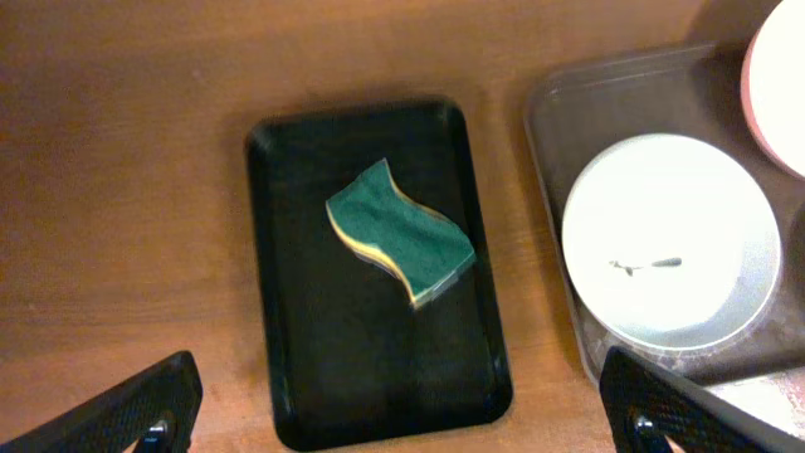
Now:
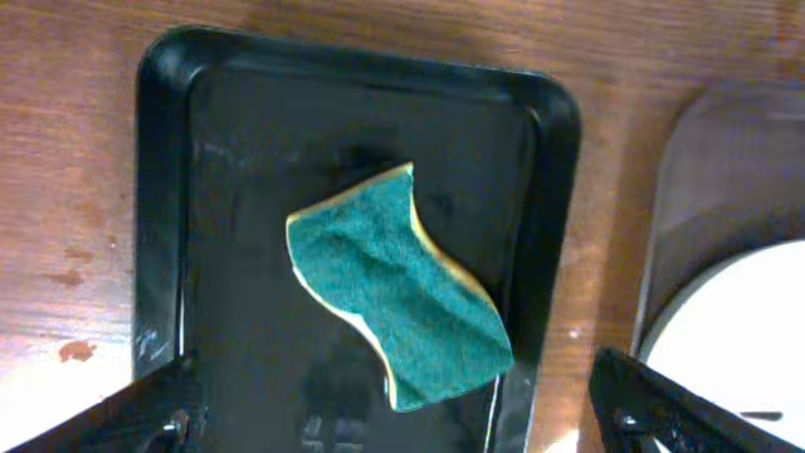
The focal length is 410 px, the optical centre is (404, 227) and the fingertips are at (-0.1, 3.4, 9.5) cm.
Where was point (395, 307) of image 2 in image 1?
[395, 233]
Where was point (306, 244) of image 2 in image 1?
[338, 210]
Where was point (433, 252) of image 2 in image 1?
[408, 199]
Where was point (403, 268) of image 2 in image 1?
[393, 211]
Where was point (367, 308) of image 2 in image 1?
[379, 237]
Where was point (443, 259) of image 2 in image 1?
[415, 203]
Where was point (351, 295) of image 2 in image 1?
[368, 231]
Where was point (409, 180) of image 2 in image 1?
[384, 163]
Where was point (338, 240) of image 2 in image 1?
[355, 204]
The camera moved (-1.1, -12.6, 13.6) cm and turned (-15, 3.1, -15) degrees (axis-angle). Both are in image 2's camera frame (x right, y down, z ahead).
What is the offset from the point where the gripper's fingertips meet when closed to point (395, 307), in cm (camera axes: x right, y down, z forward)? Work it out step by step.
Match in image 1: (395, 233)
Lens distortion: small
Corrected for the turn = (395, 233) rotated by (15, -3.1, 15) degrees = (385, 119)
Parallax in y = 119 - 307 = -188 px
Pixels from centre = 119 - 227 = -108 px
Depth = (focal length * move down - pixels from centre * move ahead) / parallax = (410 * (-12.6) - (-108) * 13.6) / (-188) = (-5166 - (-1468.8)) / (-188) = -3697.2 / (-188) = 19.7 cm
Right of the camera = (x - centre x) * depth / focal length = (395 - 404) * 19.7 / 410 = -0.4 cm
Down from the camera = (y - centre y) * depth / focal length = (307 - 227) * 19.7 / 410 = 3.8 cm
Offset = (right, down, depth) - fingertips = (-0.4, 3.8, 19.7) - (-0.1, 3.4, 9.5) = (-0.3, 0.4, 10.2) cm
If I closed now, would that point be between the fingertips? no
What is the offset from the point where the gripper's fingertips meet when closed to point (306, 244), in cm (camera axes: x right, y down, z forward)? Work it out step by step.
Match in image 1: (338, 210)
Lens distortion: small
Corrected for the turn = (338, 210) rotated by (15, -3.1, 15) degrees = (333, 78)
Parallax in y = 78 - 244 = -166 px
Pixels from centre = 78 - 227 = -149 px
Depth = (focal length * move down - pixels from centre * move ahead) / parallax = (410 * (-12.6) - (-149) * 13.6) / (-166) = (-5166 - (-2026.4)) / (-166) = -3139.6 / (-166) = 18.9 cm
Right of the camera = (x - centre x) * depth / focal length = (306 - 404) * 18.9 / 410 = -4.5 cm
Down from the camera = (y - centre y) * depth / focal length = (244 - 227) * 18.9 / 410 = 0.8 cm
Offset = (right, down, depth) - fingertips = (-4.5, 0.8, 18.9) - (-0.1, 3.4, 9.5) = (-4.4, -2.6, 9.4) cm
If I closed now, would that point be between the fingertips? no
